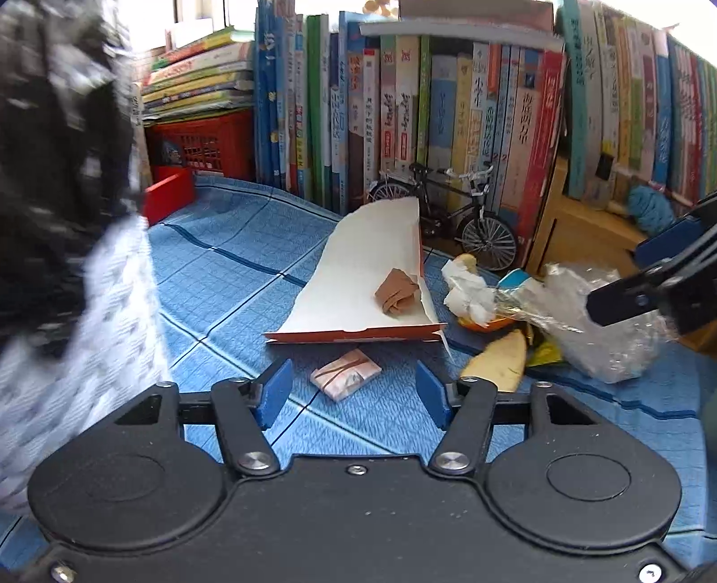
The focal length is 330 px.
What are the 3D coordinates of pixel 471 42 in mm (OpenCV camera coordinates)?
(110, -229, 247)

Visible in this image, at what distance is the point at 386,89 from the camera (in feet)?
1.040

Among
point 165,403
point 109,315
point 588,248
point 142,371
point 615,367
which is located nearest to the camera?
point 165,403

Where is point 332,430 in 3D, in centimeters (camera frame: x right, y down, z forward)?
(-1.6, 9.5, 19.9)

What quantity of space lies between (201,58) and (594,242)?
52.8 cm

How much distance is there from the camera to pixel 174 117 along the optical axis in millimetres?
404

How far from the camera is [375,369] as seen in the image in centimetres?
23.1

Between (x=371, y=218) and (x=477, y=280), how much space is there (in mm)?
129

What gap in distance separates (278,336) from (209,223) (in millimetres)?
224

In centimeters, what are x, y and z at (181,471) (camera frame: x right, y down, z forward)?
(-3.4, 3.7, 5.1)

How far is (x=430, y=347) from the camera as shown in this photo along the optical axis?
0.252m

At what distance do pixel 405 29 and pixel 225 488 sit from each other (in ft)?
1.169

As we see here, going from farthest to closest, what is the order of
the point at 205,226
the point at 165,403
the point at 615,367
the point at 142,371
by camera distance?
1. the point at 205,226
2. the point at 615,367
3. the point at 142,371
4. the point at 165,403

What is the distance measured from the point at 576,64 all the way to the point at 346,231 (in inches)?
11.34

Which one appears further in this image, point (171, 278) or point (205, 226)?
point (205, 226)

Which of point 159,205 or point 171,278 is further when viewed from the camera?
point 159,205

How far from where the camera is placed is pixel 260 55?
12.44 inches

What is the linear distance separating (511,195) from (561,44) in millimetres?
165

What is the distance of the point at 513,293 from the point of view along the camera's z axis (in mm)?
258

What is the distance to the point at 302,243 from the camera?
14.48 inches

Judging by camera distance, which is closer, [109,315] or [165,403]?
[165,403]

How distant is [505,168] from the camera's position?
30.4cm

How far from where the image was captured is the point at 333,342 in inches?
9.61
